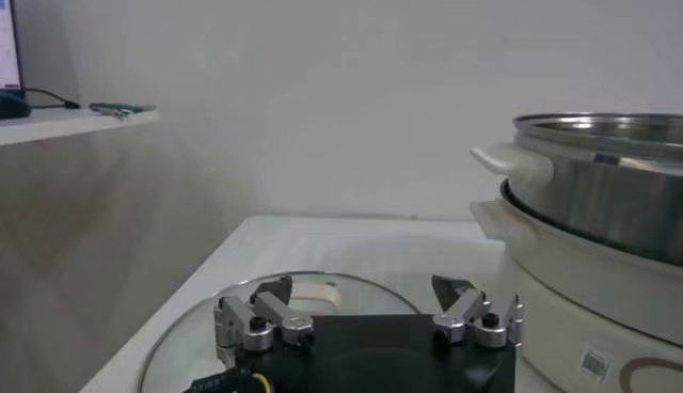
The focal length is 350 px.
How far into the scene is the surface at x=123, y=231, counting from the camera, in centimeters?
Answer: 76.7 cm
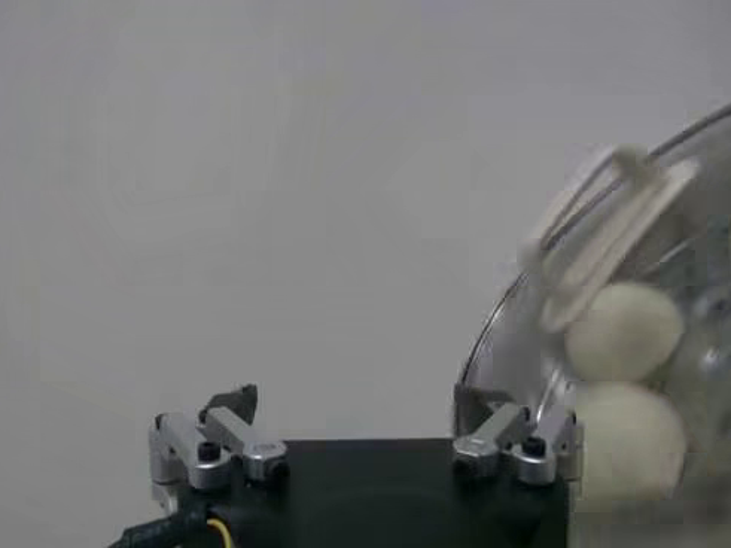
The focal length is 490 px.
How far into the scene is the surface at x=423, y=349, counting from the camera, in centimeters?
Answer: 61.0 cm
